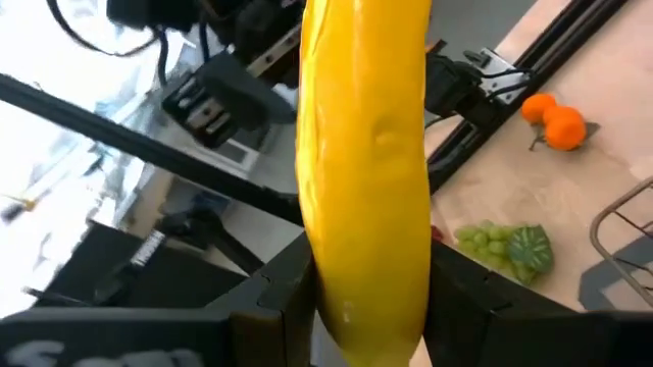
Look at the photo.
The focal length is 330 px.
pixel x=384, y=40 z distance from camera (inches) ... 2.7
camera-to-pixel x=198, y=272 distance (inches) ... 83.8
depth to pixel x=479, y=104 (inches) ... 21.5
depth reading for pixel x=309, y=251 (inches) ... 3.4
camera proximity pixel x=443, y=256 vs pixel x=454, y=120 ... pixel x=443, y=256
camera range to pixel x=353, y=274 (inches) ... 3.1
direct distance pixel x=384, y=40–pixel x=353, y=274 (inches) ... 2.1
